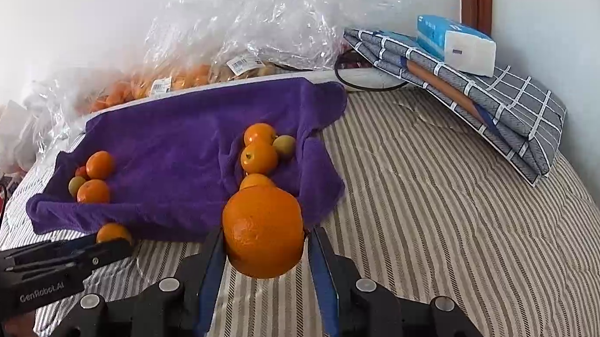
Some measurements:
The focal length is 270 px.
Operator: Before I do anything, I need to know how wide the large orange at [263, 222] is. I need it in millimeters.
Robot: 34
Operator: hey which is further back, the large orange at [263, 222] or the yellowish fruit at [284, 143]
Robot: yellowish fruit
